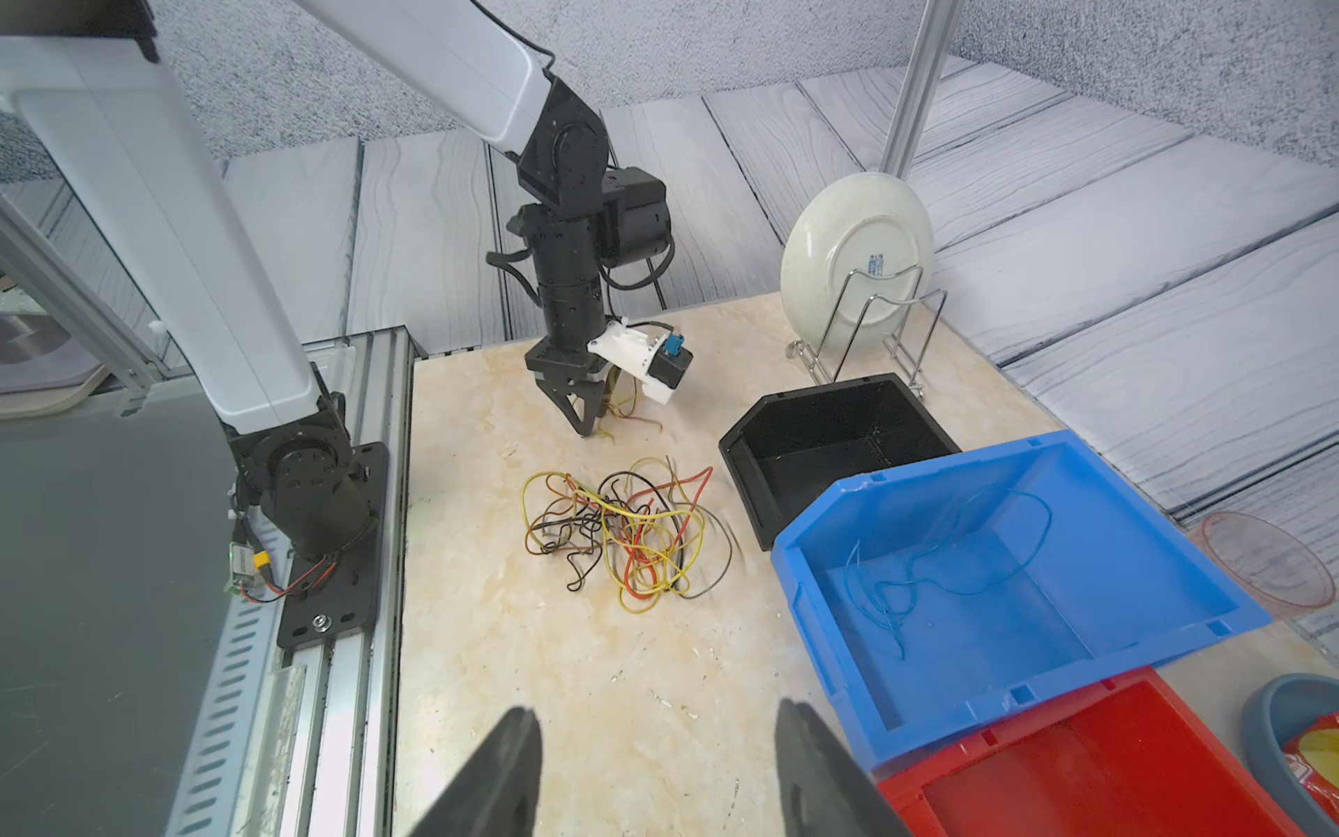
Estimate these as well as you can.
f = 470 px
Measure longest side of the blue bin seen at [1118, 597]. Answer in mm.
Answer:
248 millimeters
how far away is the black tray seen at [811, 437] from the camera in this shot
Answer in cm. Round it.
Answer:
48 centimeters
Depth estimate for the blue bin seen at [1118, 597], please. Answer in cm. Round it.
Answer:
34 centimeters
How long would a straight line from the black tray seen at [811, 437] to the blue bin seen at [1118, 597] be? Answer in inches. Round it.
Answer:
10 inches
